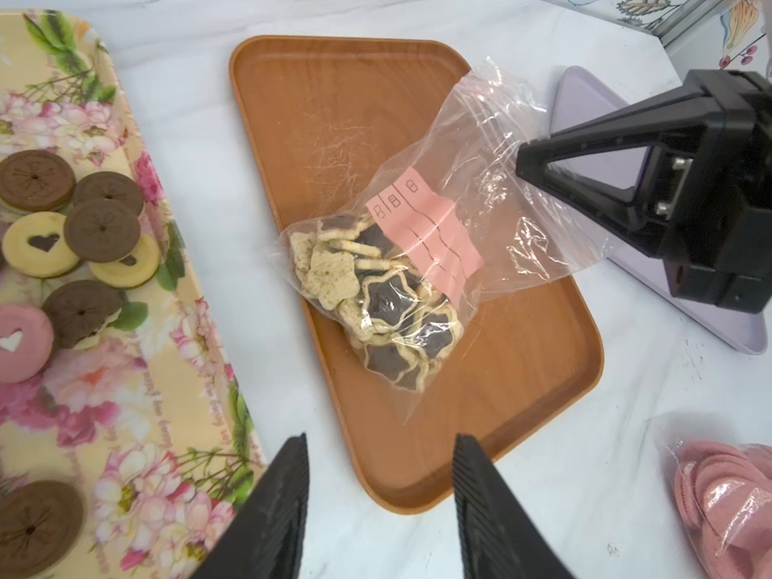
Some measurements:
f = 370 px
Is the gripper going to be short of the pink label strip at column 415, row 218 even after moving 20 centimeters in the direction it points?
Nope.
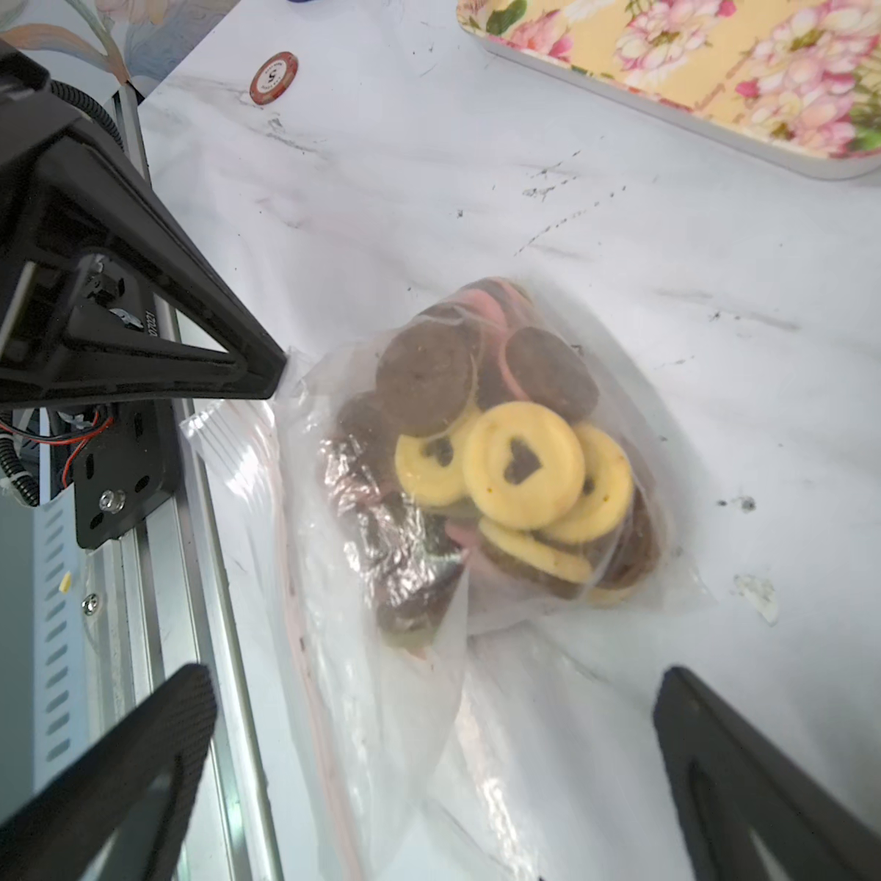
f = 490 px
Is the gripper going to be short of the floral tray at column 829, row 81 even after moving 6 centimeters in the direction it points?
Yep.
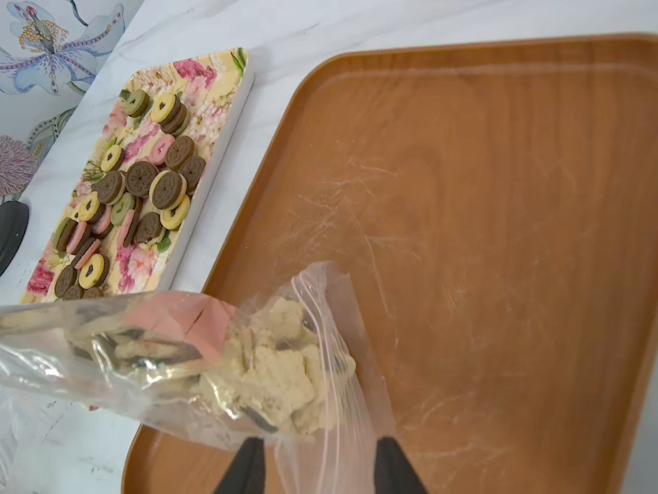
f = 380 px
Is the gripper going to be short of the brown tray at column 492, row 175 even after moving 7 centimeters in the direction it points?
Yep.
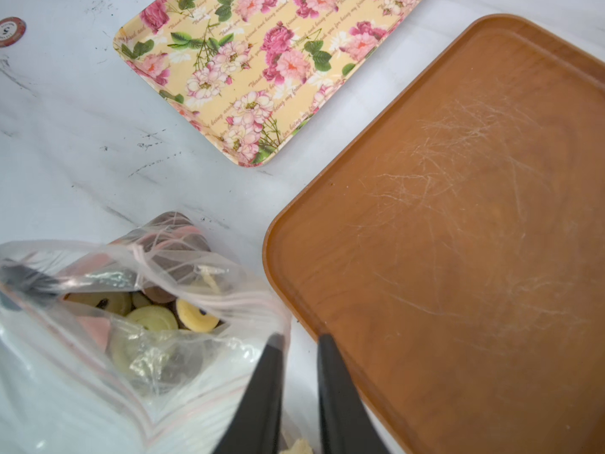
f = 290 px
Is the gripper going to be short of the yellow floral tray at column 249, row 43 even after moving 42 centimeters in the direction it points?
Nope.
